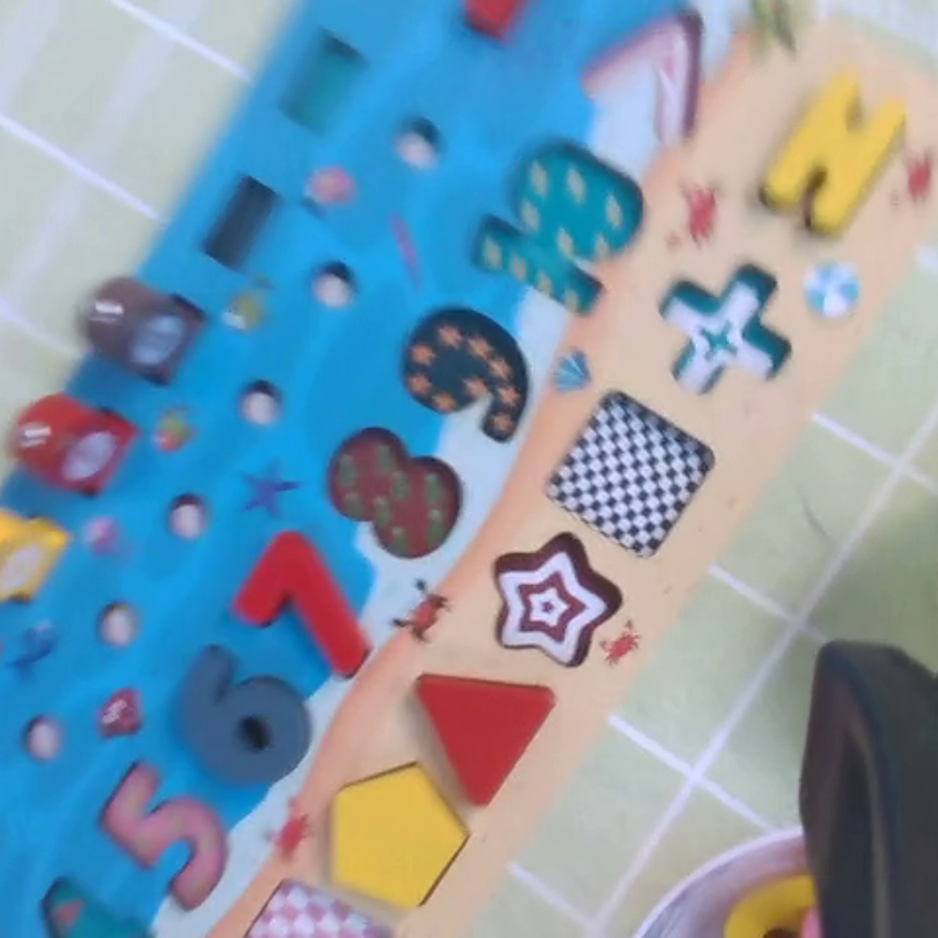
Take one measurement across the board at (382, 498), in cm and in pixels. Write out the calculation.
Physical span ≈ 17.4 cm
Opposite edges: (87, 301), (634, 668)
Apparent span = √((634 - 87)² + (668 - 301)²) = 659 px
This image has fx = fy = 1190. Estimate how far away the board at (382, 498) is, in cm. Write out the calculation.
Depth = focal length · physical span / apparent span = 1190 · 17.4 / 659 = 31.4 cm
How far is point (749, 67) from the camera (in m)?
0.315
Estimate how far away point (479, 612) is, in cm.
31.8
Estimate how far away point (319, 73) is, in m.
0.345
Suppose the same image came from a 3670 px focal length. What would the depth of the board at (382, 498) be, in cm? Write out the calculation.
Depth = focal length · physical span / apparent span = 3670 · 17.4 / 659 = 96.9 cm
